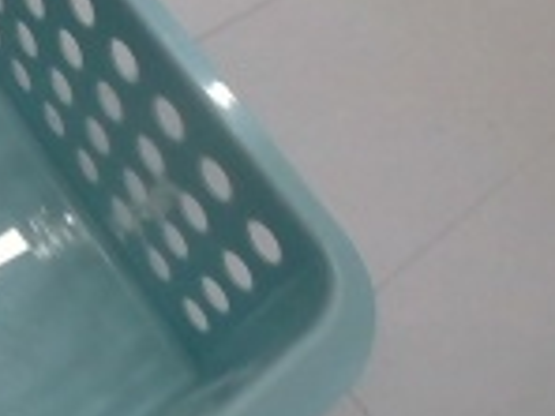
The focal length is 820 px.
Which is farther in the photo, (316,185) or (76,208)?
(316,185)

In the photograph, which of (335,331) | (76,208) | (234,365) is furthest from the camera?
(76,208)

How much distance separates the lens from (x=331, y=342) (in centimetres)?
13.3

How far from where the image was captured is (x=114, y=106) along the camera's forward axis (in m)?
0.170

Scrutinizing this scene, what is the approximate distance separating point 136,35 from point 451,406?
13.8 centimetres

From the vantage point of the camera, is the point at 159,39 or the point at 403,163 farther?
the point at 403,163

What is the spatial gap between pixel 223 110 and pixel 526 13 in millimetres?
188

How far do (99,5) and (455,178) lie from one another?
14.0cm

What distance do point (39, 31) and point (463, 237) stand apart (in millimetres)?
139

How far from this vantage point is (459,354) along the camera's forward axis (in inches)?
9.27

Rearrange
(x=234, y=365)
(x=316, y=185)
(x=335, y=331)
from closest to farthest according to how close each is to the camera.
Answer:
(x=335, y=331) → (x=234, y=365) → (x=316, y=185)

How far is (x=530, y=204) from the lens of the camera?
0.264 meters

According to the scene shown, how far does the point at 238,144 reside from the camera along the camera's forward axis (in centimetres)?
14.4

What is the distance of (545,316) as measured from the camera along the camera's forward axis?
249mm

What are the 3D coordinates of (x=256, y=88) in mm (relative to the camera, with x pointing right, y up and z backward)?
(-7, 37, -248)

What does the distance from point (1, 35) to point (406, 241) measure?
0.128 metres

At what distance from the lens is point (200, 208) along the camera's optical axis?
0.536 ft

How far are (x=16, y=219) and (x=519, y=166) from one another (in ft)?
0.518

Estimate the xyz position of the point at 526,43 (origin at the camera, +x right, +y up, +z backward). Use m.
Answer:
(0.086, 0.058, -0.291)

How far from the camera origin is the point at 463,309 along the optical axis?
0.792 ft

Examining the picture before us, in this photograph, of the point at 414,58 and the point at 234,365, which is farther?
the point at 414,58

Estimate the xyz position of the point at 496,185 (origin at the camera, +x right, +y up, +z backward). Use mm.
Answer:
(68, 7, -262)

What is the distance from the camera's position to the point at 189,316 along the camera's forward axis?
0.193 meters
